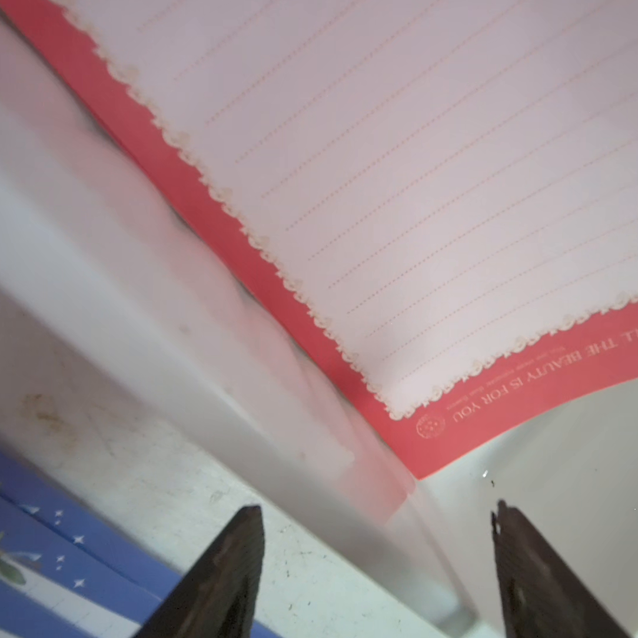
(1) Which way to the red-bordered sheet at (x=540, y=182) from the tool tip, left or right?
Solution: right
(2) At what distance from the camera does the red-bordered sheet at (x=540, y=182) appear, in centimeters? A rough figure will do. Leave out the unit.
Solution: 12
(3) In the gripper's camera frame: up or down to point at the red-bordered sheet at (x=540, y=182)?
Solution: up
